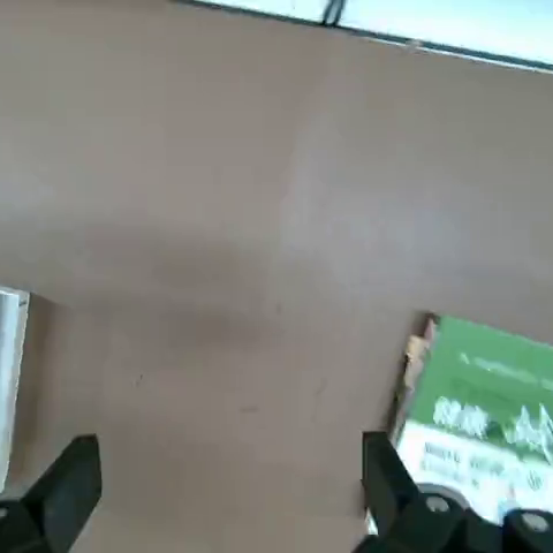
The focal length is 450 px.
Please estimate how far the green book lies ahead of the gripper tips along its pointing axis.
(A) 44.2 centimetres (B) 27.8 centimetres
(B) 27.8 centimetres

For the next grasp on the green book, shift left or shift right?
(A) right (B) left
(A) right

